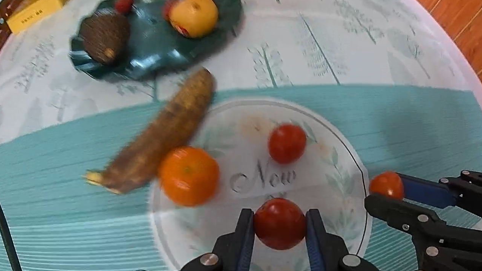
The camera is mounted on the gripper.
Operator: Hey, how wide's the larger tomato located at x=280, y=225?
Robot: Something like 0.025 meters.
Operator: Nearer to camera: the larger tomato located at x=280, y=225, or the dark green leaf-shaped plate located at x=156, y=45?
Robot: I'd say the larger tomato.
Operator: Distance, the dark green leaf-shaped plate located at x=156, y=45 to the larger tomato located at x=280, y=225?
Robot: That's roughly 0.250 meters.
